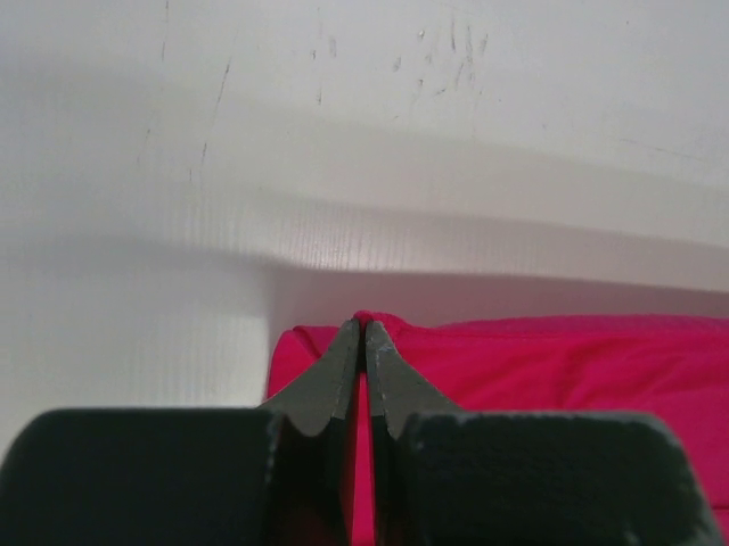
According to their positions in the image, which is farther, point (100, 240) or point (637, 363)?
point (637, 363)

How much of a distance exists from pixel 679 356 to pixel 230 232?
0.332 m

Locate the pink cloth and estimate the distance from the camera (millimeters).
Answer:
(547, 364), 288 millimeters

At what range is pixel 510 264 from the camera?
0.278m

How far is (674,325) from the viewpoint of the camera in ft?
1.066

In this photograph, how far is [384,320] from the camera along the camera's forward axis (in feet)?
0.818

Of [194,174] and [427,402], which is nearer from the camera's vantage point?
[427,402]

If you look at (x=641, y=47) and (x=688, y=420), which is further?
(x=688, y=420)

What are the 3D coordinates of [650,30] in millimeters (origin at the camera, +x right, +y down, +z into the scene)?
(191, -174, 293)

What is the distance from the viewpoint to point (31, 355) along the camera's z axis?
0.198m

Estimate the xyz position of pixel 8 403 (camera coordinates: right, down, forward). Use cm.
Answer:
(-16.0, 5.1, 19.7)

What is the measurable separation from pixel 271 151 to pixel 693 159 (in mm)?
305

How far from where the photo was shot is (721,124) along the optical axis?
326 millimetres

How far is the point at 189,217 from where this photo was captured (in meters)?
0.213

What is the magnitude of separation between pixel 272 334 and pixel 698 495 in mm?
216

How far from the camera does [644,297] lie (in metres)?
0.320

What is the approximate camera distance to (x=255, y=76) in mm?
215

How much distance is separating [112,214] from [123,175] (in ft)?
0.061
